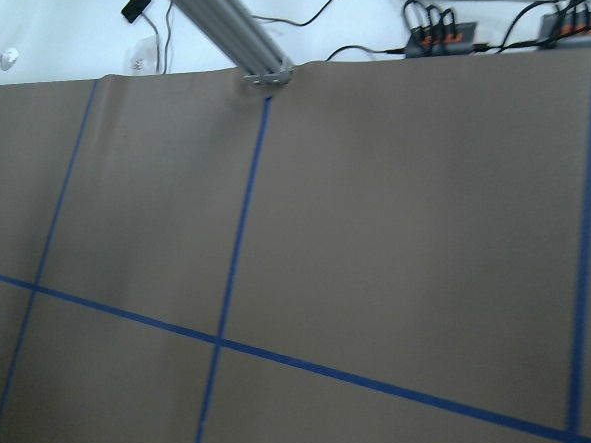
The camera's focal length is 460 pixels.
how far between the spot at (565,53) and the spot at (308,19)
[a] 95.5 centimeters
[b] 60.1 centimeters
[c] 151.8 centimeters
[d] 37.9 centimeters
d

Can you tell how far the spot at (266,156) is from the camera?
[a] 19.9 centimeters
[b] 62.8 centimeters
[c] 35.3 centimeters
[d] 11.2 centimeters
b

The spot at (172,347) to the spot at (266,156), how far?
[a] 49.0 centimeters
[b] 28.8 centimeters
[c] 83.3 centimeters
b

